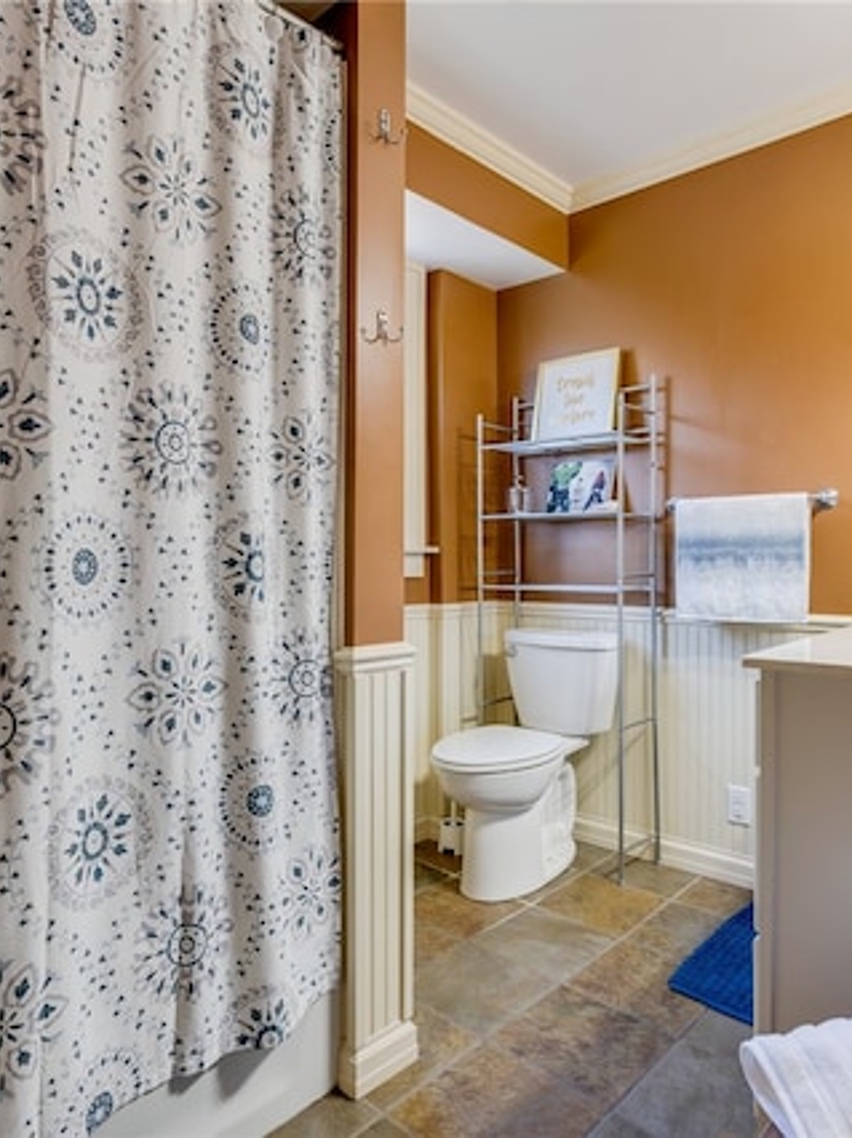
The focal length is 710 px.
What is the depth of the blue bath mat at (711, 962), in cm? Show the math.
Endpoints: (748, 902), (748, 1026)
Real size ≈ 31.5 cm
Size in the image = 1026 - 902 = 124 px
Depth = focal length · real size / size in the image = 710 · 31.5 / 124 = 180.4 cm
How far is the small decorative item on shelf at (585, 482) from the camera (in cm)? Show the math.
Endpoints: (548, 486), (616, 486)
Real size ≈ 25.7 cm
Size in the image = 616 - 548 = 68 px
Depth = focal length · real size / size in the image = 710 · 25.7 / 68 = 268.3 cm
